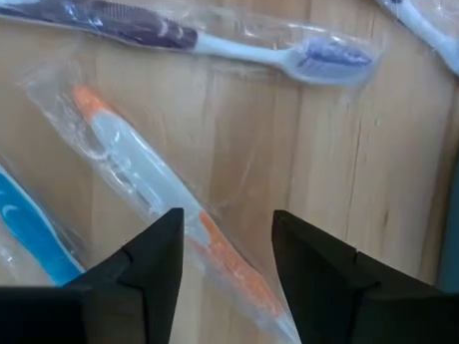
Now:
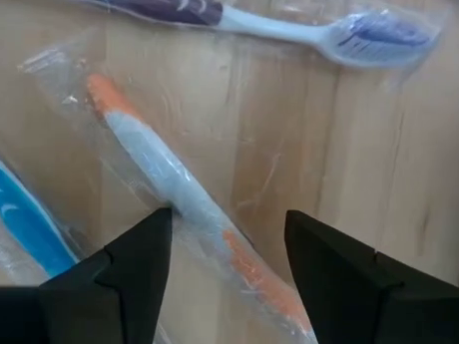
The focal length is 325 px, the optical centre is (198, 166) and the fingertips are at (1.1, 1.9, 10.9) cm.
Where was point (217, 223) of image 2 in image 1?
[200, 222]
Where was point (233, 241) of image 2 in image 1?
[214, 238]
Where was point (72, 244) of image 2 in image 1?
[66, 242]
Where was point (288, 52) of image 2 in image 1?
[256, 72]
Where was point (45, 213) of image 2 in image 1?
[42, 214]
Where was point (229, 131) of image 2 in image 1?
[207, 139]
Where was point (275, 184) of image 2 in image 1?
[249, 187]
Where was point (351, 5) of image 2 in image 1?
[305, 33]
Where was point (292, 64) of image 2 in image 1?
[260, 82]
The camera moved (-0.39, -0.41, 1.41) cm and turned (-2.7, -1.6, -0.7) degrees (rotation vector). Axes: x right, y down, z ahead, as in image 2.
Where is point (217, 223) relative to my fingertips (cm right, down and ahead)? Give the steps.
Same point in image 1: (200, 222)
Lens distortion: small
Corrected for the turn = (200, 222) rotated by (2.7, 1.6, 0.7) degrees = (208, 206)
Parallax in y = 206 - 223 = -17 px
Pixels from centre = 206 - 166 = 40 px
Depth = (focal length · move down - pixels from centre · move ahead) / parallax = (325 · (-0.41) - 40 · 1.41) / (-17) = (-133.25 - 56.4) / (-17) = -189.65 / (-17) = 11.2 cm
Right of the camera = (x - centre x) · depth / focal length = (217 - 198) · 11.2 / 325 = 0.7 cm
Down from the camera = (y - centre y) · depth / focal length = (223 - 166) · 11.2 / 325 = 2.0 cm
From the fingertips = (right, down, depth) - fingertips = (0.7, 2.0, 11.2) - (1.1, 1.9, 10.9) = (-0.4, 0.1, 0.3) cm
Would the fingertips close on that exact spot? yes
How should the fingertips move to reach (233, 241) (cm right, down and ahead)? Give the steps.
Same point in image 1: (214, 238)
Lens distortion: small
Corrected for the turn = (214, 238) rotated by (2.7, 1.6, 0.7) degrees = (222, 222)
Parallax in y = 222 - 241 = -19 px
Pixels from centre = 222 - 166 = 56 px
Depth = (focal length · move down - pixels from centre · move ahead) / parallax = (325 · (-0.41) - 56 · 1.41) / (-19) = (-133.25 - 78.96) / (-19) = -212.21 / (-19) = 11.2 cm
Right of the camera = (x - centre x) · depth / focal length = (233 - 198) · 11.2 / 325 = 1.2 cm
Down from the camera = (y - centre y) · depth / focal length = (241 - 166) · 11.2 / 325 = 2.6 cm
From the fingertips = (right, down, depth) - fingertips = (1.2, 2.6, 11.2) - (1.1, 1.9, 10.9) = (0.1, 0.7, 0.3) cm
Would the fingertips close on that exact spot? yes
